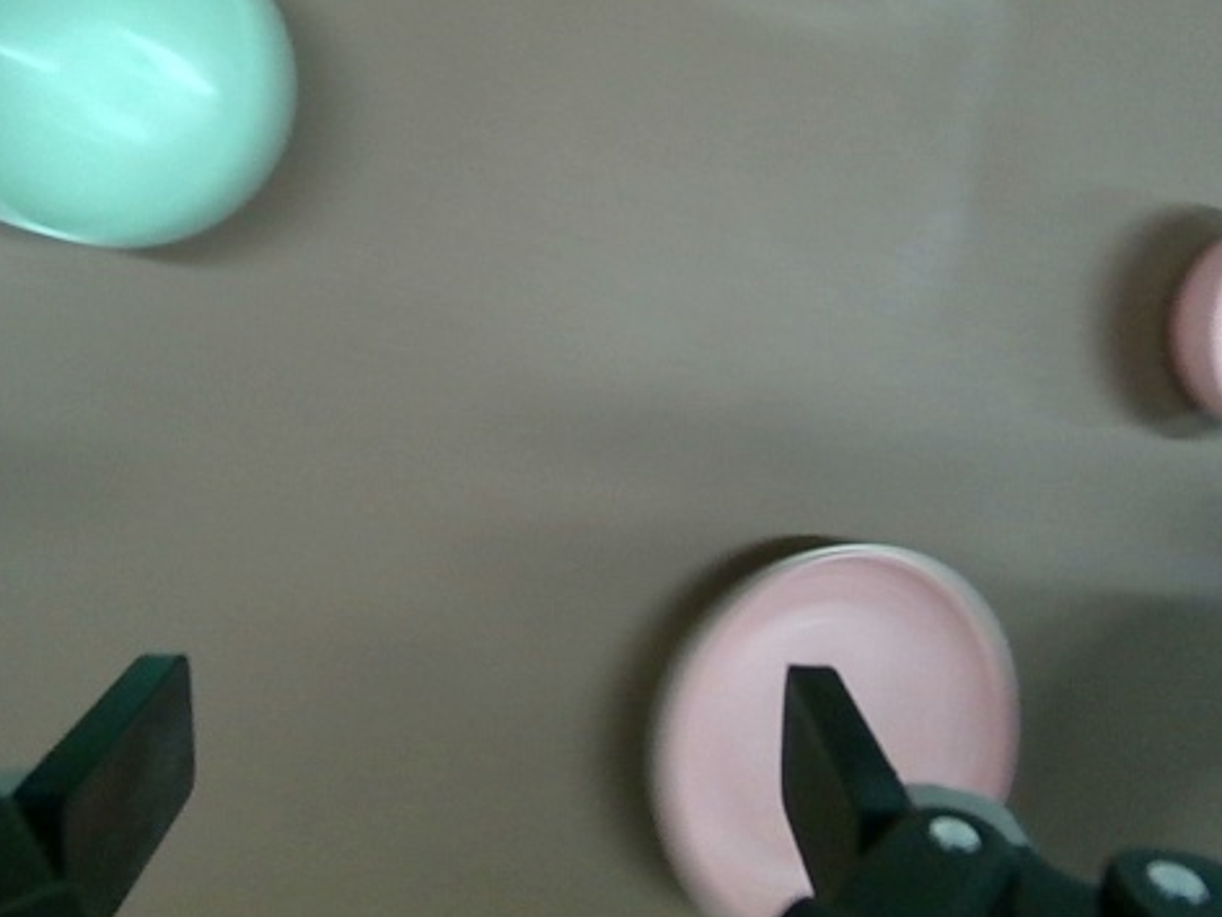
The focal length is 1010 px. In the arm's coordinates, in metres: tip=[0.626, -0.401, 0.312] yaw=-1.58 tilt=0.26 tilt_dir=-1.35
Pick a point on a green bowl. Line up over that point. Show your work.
Green bowl: pixel (81, 66)
Going straight down, the gripper lands at: (364, 455)
Gap right in the image: about -0.115 m
Gap up in the image: about 0.171 m
Image right, in the arm's axes = (cos(yaw), sin(yaw)) = (cos(-1.58), sin(-1.58)) = (-0.009, -1.000)
Image up, in the arm's axes = (-sin(yaw), cos(yaw)) = (1.000, -0.009)
Move = gap right * image right + gap up * image up = -0.115 * (-0.009, -1.000) + 0.171 * (1.000, -0.009) = (0.172, 0.113) m
Goal = tip + move = (0.626, -0.401) + (0.172, 0.113) = (0.798, -0.288) m
Length of the move = sqrt(0.172^2 + 0.113^2) = 0.206 m
Lined up before the move (within 0.02 m)? 0.206 >= 0.02, so no
